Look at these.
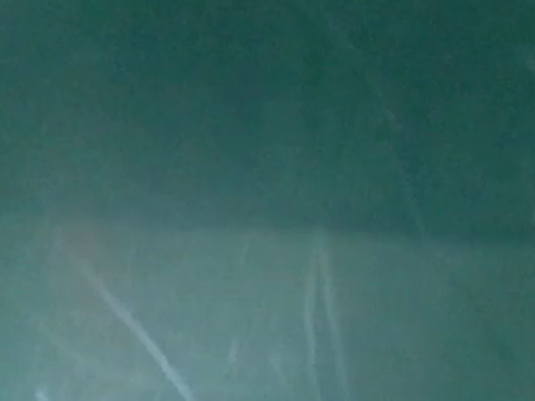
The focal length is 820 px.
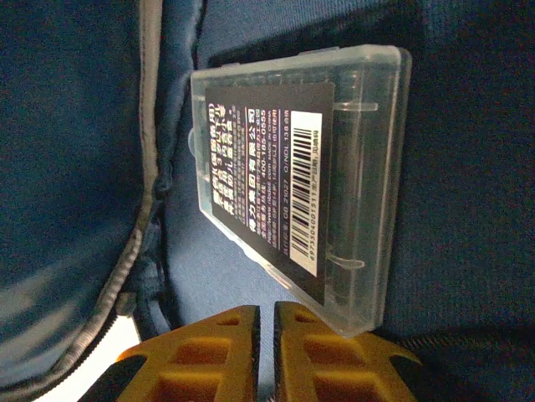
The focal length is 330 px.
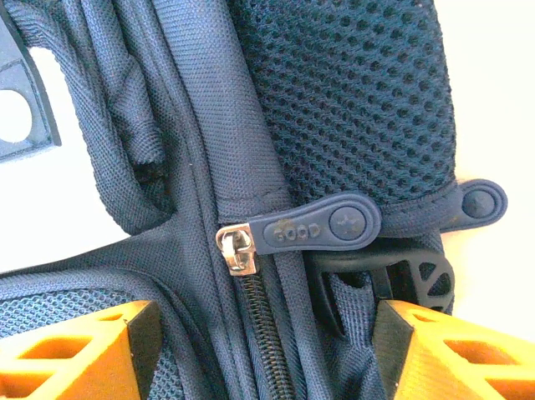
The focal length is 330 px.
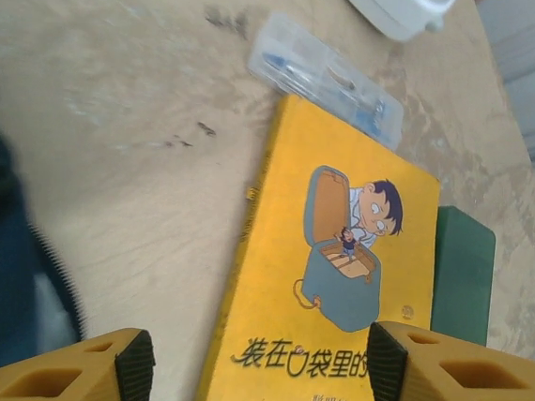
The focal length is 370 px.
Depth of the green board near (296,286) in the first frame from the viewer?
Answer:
9.4 cm
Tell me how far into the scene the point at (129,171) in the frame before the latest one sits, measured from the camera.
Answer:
8.4 cm
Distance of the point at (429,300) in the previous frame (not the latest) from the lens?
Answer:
8.3 cm
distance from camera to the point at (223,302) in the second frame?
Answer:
14.2 cm
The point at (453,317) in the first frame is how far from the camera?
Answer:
9.7 cm
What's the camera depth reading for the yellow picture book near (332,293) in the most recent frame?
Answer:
22.3 cm
